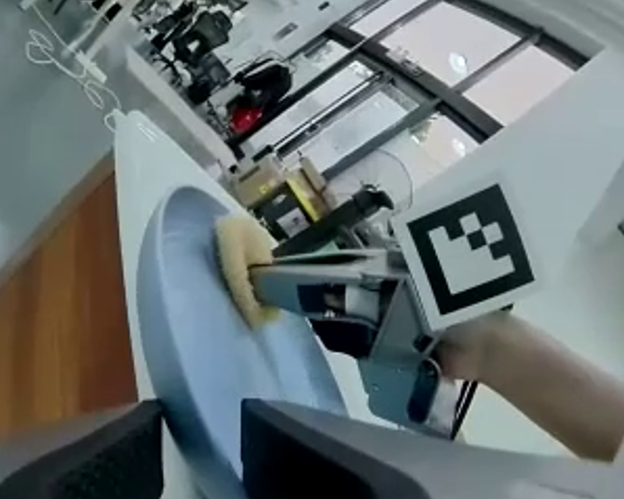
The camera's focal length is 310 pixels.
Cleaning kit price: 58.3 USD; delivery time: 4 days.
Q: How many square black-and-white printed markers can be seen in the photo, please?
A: There is one square black-and-white marker.
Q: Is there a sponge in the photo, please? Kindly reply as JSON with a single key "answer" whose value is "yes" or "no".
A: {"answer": "yes"}
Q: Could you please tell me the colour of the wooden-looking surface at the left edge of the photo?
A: Orange-brown
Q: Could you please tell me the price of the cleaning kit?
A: The cleaning kit costs 58.3 USD.
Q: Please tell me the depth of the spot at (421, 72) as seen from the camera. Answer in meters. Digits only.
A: 3.91
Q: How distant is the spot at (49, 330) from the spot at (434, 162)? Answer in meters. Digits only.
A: 3.73
